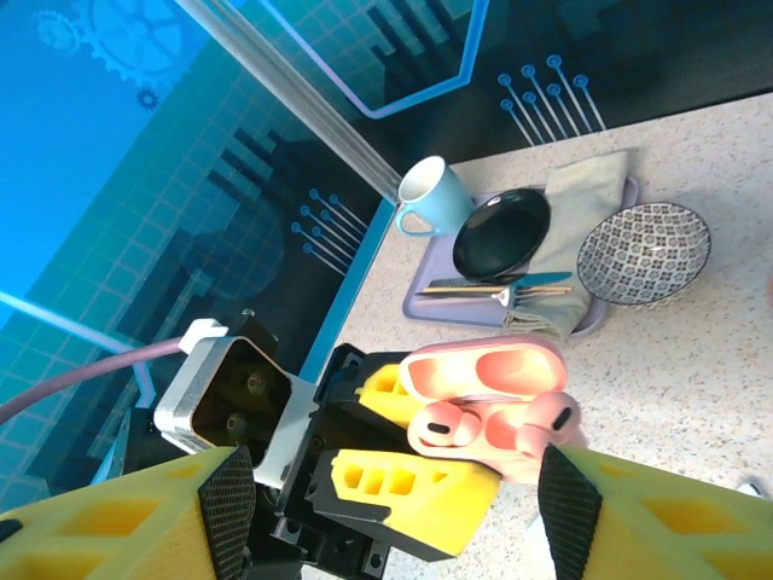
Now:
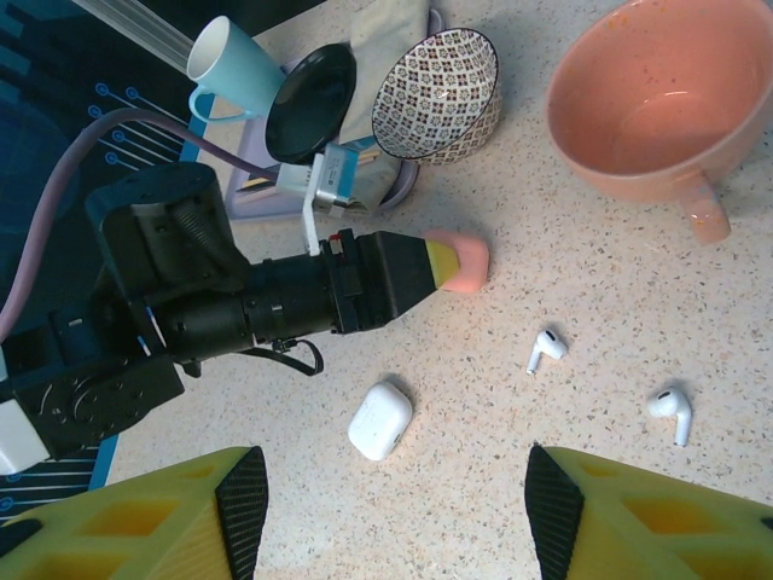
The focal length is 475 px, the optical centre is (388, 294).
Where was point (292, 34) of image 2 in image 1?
[481, 171]
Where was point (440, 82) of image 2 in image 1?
[638, 240]
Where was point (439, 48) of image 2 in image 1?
[645, 215]
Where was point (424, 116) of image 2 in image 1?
[619, 265]
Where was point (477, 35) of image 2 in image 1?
[688, 212]
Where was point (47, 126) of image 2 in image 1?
[271, 218]
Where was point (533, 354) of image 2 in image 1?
hidden
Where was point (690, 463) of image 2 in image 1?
out of view
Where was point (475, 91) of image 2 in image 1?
[672, 252]
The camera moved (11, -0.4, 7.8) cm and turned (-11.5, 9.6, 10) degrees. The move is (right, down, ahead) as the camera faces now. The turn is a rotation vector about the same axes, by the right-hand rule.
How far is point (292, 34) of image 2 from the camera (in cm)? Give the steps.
Same point in image 1: (481, 171)
Lens distortion: small
Corrected for the turn = (481, 171) rotated by (11.5, -9.6, -10) degrees = (372, 57)
Disparity in x = 372 - 292 = 80 px
Pixels from centre = 372 - 388 = -16 px
Depth = (focal length * move right - pixels from centre * move ahead) / disparity = (475 * 11 - (-16) * 7.8) / 80 = (5225 - (-124.8)) / 80 = 5349.8 / 80 = 66.9 cm
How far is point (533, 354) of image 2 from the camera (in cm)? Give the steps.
Same point in image 1: hidden, so can't triangulate
Estimated depth ≈ 33.2 cm
